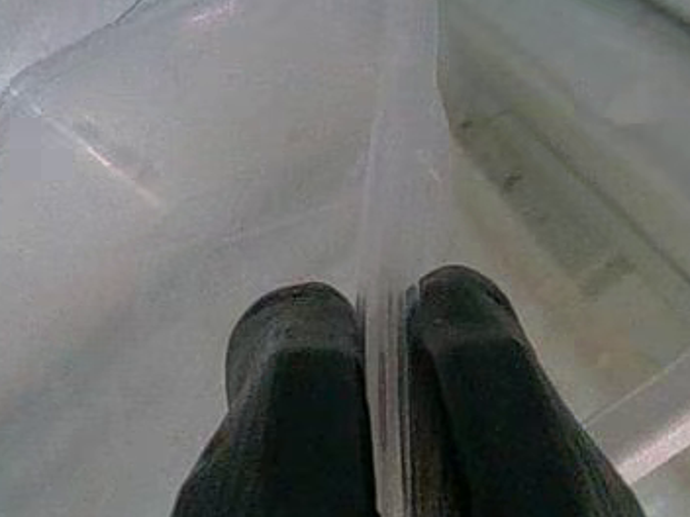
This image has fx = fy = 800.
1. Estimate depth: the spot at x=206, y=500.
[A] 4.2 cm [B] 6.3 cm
B
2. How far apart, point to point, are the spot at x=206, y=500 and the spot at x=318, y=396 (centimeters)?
1.3 cm
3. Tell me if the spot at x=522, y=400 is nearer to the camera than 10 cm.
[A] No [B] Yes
B
